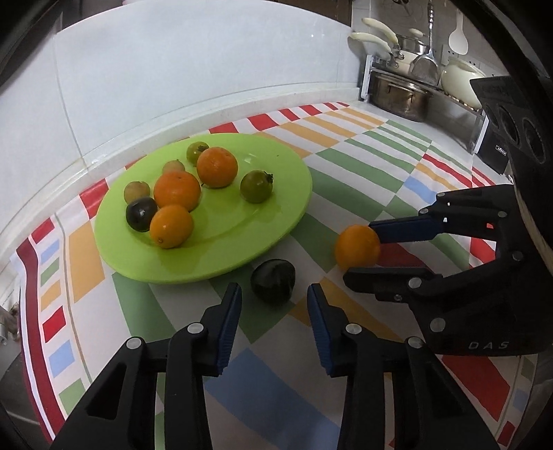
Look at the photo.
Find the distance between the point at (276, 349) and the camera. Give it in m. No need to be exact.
Around 0.11m.
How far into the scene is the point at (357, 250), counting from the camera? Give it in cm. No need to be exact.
Roughly 13cm.
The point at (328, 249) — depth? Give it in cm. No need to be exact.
Roughly 16cm.
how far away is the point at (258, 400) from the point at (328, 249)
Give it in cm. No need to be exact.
It comes to 12cm.
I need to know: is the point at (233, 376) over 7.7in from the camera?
No.
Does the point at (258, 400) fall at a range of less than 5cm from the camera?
No.
